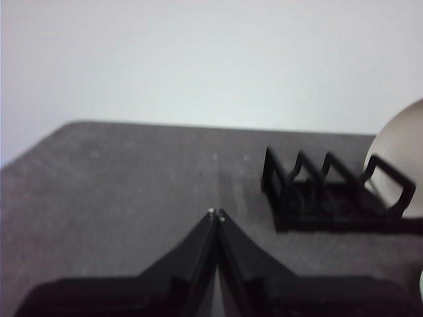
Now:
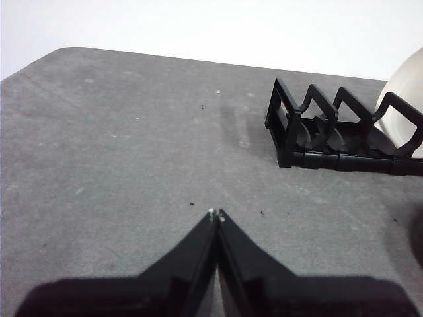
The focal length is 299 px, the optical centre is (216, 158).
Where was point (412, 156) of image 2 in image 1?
[402, 216]
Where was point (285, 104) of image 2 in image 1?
[277, 170]
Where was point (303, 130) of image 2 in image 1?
[296, 195]
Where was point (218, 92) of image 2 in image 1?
[215, 157]
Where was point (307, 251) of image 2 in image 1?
out of view
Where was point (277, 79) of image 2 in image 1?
[268, 148]
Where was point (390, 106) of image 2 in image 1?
[377, 167]
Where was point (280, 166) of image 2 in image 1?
[277, 231]
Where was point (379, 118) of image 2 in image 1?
[368, 178]
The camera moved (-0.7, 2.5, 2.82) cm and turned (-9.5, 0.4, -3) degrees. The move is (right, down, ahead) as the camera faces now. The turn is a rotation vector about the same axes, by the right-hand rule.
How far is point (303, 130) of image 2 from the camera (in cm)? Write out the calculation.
Same point in image 1: (296, 195)
Lens distortion: small
With the camera's turn undone = (296, 195) rotated by (9.5, -0.4, 3) degrees = (292, 149)
Parallax in y = 149 - 130 = 19 px
Pixels from centre = 149 - 158 = -9 px
Depth = (focal length * move down - pixels from centre * move ahead) / parallax = (299 * 2.5 - (-9) * 2.82) / 19 = (747.5 - (-25.38)) / 19 = 772.88 / 19 = 40.7 cm
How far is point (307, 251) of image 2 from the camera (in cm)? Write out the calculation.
Same point in image 1: out of view, so can't triangulate
Depth by eye: about 27.6 cm
